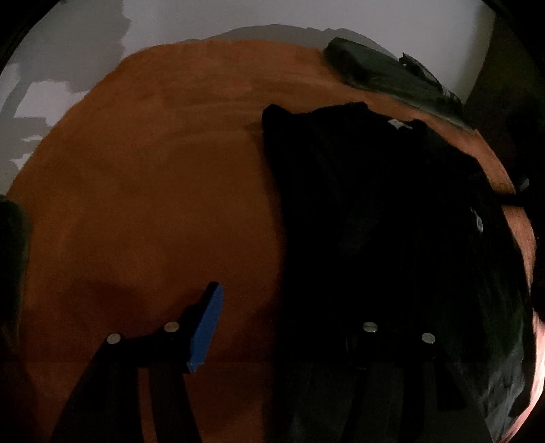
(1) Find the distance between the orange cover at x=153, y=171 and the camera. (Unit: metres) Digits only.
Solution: 0.198
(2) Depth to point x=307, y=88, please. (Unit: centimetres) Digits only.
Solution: 31.0
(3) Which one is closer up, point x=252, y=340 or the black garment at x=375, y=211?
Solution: point x=252, y=340
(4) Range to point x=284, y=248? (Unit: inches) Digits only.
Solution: 7.3
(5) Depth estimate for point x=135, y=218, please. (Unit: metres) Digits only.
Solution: 0.174
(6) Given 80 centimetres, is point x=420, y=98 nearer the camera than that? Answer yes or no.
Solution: Yes.
